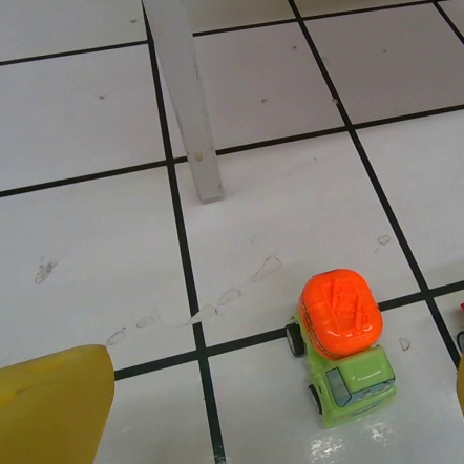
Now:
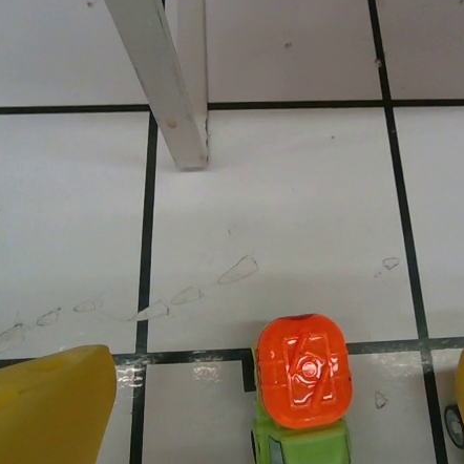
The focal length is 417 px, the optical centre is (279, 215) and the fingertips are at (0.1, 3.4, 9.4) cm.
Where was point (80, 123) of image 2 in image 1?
[112, 184]
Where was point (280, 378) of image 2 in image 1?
[326, 315]
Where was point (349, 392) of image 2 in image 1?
[379, 317]
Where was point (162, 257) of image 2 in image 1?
[201, 271]
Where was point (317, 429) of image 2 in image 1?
[363, 350]
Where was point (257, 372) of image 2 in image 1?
[305, 324]
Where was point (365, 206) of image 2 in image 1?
[353, 202]
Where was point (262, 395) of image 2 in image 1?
[315, 334]
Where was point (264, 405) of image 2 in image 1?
[317, 344]
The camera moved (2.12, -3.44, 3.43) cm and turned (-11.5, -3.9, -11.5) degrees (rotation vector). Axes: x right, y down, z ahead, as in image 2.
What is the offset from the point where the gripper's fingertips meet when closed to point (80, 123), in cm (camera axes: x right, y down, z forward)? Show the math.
Same point in image 1: (112, 184)
Lens distortion: small
Without the rotation = (112, 184) rotated by (11.5, 3.9, 11.5) degrees = (156, 69)
Disparity in x = 156 − 80 = 76 px
Pixels from centre = 156 − 279 = -123 px
Depth = (focal length × move right − pixels from centre × move ahead) ÷ disparity = (417 × 2.12 − (-123) × 3.43) ÷ 76 = (884.04 − (-421.89)) ÷ 76 = 1305.93 ÷ 76 = 17.2 cm
Right of the camera = (x − centre x) × depth ÷ focal length = (80 − 279) × 17.2 ÷ 417 = -8.2 cm
Down from the camera = (y − centre y) × depth ÷ focal length = (123 − 215) × 17.2 ÷ 417 = -3.8 cm
Offset = (right, down, depth) − fingertips = (-8.2, -3.8, 17.2) − (0.1, 3.4, 9.4) = (-8.3, -7.2, 7.8) cm
If I closed now, would that point be between the fingertips? no
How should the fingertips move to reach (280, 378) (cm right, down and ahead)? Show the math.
Same point in image 1: (326, 315)
Lens distortion: small
Without the rotation = (326, 315) rotated by (11.5, 3.9, 11.5) degrees = (341, 240)
Disparity in y = 240 − 378 = -138 px
Pixels from centre = 240 − 215 = 25 px
Depth = (focal length × move down − pixels from centre × move ahead) ÷ disparity = (417 × (-3.44) − 25 × 3.43) ÷ (-138) = (-1434.48 − 85.75) ÷ (-138) = -1520.23 ÷ (-138) = 11.0 cm
Right of the camera = (x − centre x) × depth ÷ focal length = (280 − 279) × 11.0 ÷ 417 = 0.0 cm
Down from the camera = (y − centre y) × depth ÷ focal length = (378 − 215) × 11.0 ÷ 417 = 4.3 cm
Offset = (right, down, depth) − fingertips = (0.0, 4.3, 11.0) − (0.1, 3.4, 9.4) = (-0.1, 0.9, 1.6) cm
If I closed now, would that point be between the fingertips? maybe
